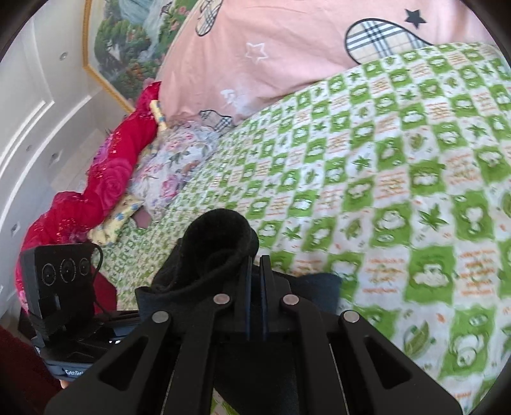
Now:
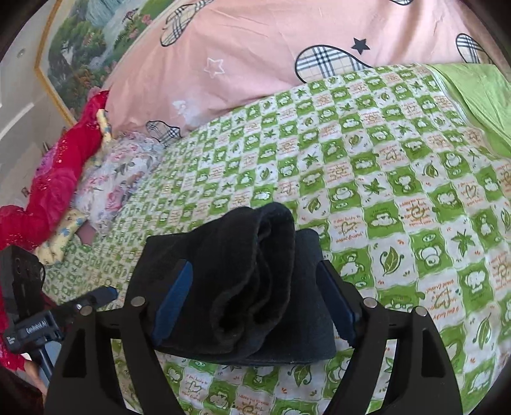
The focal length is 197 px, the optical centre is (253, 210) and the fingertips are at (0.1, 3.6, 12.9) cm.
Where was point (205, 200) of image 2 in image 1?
[246, 200]
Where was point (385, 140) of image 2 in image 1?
[455, 146]
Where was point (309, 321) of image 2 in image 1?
[284, 391]
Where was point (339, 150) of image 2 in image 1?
[396, 153]
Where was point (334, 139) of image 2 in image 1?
[391, 138]
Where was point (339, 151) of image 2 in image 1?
[397, 156]
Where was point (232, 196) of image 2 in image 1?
[271, 200]
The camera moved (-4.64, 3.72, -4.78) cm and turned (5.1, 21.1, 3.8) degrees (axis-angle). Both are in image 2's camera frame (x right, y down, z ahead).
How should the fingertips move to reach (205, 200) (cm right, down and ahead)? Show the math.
In image 1: (246, 200)
Lens distortion: small
Corrected for the turn = (246, 200) rotated by (-5.1, -21.1, -3.8) degrees = (169, 221)
Shift in x = 169 − 205 = -36 px
Pixels from centre = 169 − 253 = -84 px
Depth = (focal length × move right − pixels from centre × move ahead) ÷ shift = (197 × (-4.64) − (-84) × (-4.78)) ÷ (-36) = (-914.08 − 401.52) ÷ (-36) = -1315.6 ÷ (-36) = 36.5 cm
Right of the camera ≈ -9.1 cm
Down from the camera ≈ -1.8 cm
From the fingertips = (right, down, depth) − fingertips = (-9.1, -1.8, 36.5) − (0.1, 3.6, 12.9) = (-9.2, -5.4, 23.6) cm
Between the fingers? no
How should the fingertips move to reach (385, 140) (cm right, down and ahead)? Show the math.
In image 1: (455, 146)
Lens distortion: too large to triangulate
Depth by eye ≈ 22.1 cm
Right of the camera ≈ 18.7 cm
Down from the camera ≈ -9.9 cm
From the fingertips = (right, down, depth) − fingertips = (18.7, -9.9, 22.1) − (0.1, 3.6, 12.9) = (18.6, -13.5, 9.2) cm
Between the fingers? no
